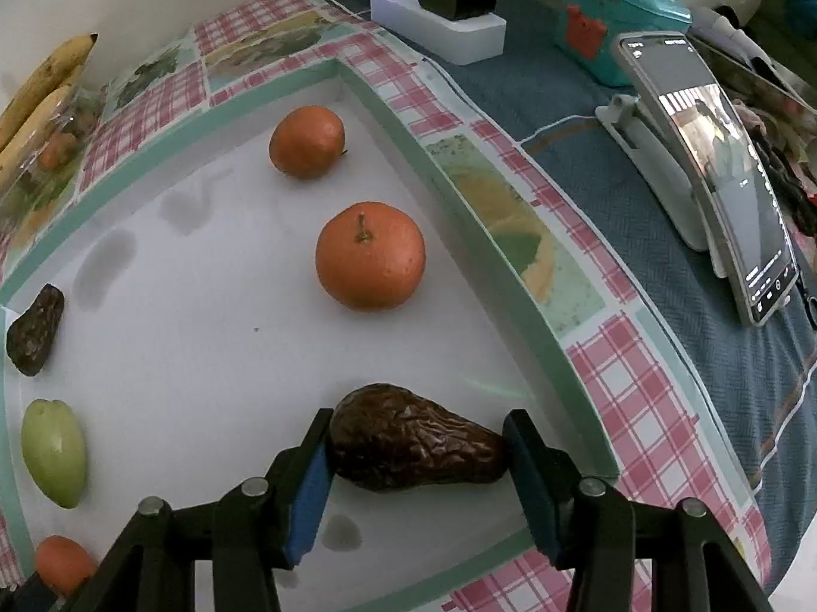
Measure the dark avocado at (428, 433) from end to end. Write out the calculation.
Physical span ≈ 4.8 cm
Edges: (329, 441), (487, 429)
Span in the image = √((487 − 329)² + (441 − 429)²) = 158 px
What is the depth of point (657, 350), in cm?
13.6
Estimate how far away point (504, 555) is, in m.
0.097
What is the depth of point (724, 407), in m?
0.125
